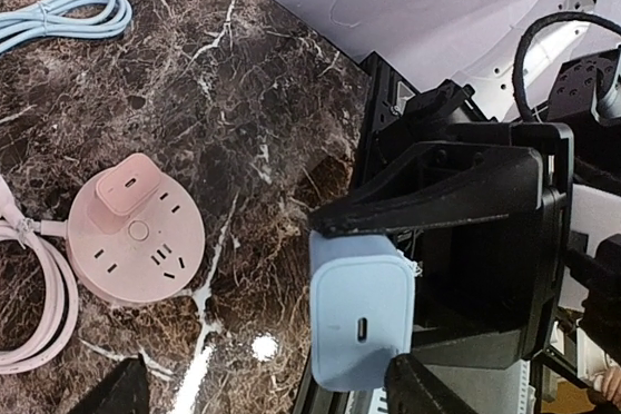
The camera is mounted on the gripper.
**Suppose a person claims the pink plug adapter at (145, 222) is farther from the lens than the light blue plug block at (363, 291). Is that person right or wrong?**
Right

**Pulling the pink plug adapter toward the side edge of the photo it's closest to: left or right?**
Left

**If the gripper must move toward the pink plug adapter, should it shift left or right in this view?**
Left

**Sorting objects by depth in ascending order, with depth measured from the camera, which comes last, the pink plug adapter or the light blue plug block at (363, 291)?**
The pink plug adapter

